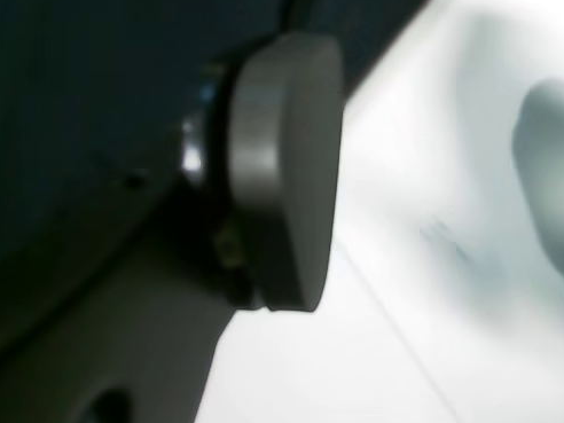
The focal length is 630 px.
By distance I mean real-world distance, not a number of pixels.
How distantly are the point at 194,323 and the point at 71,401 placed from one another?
22 mm

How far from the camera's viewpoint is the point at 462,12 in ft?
0.463

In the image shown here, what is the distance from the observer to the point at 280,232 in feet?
0.291

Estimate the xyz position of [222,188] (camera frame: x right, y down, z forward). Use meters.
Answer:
(-0.007, -0.003, 0.088)

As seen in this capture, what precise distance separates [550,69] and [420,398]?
3.92 inches

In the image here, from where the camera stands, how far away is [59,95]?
1.074 ft

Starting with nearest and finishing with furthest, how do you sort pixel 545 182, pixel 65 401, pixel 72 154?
pixel 65 401 → pixel 545 182 → pixel 72 154

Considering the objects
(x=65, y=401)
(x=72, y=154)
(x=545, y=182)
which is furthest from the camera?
(x=72, y=154)

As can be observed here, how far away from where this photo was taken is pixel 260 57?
0.094 m

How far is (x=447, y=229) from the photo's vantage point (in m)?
0.158

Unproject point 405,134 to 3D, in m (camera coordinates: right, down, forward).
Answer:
(0.032, -0.020, 0.163)

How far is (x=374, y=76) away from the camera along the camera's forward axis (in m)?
0.168

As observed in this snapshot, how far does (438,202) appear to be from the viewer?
159 mm

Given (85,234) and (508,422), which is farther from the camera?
(508,422)

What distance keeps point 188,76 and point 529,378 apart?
156 millimetres

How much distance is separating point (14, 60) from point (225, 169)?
31.1 cm

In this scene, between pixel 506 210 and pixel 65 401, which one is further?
pixel 506 210

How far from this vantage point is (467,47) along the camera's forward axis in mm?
142

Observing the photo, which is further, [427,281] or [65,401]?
[427,281]

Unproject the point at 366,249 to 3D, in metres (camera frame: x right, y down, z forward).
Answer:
(0.025, 0.011, 0.183)

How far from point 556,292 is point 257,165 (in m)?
0.087

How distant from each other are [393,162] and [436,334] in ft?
0.156

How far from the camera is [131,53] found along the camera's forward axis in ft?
0.879
